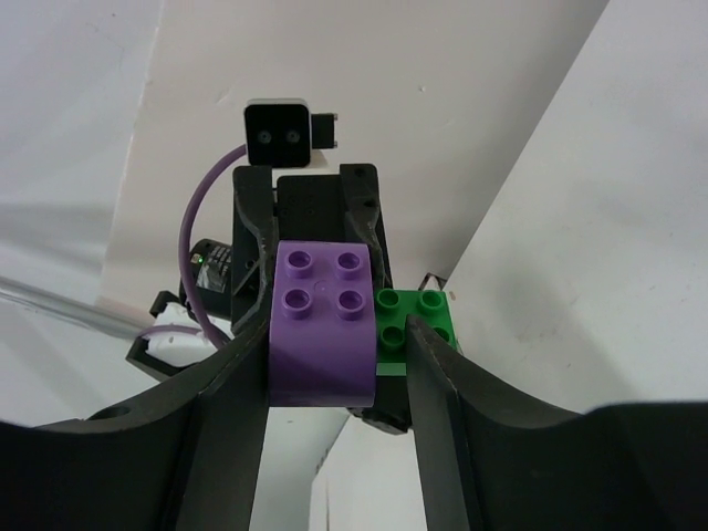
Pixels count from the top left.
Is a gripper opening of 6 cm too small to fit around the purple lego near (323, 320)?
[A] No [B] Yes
A
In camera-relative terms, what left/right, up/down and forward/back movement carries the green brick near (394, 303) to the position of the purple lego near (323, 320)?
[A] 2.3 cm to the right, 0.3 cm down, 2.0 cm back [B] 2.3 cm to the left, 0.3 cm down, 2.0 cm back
B
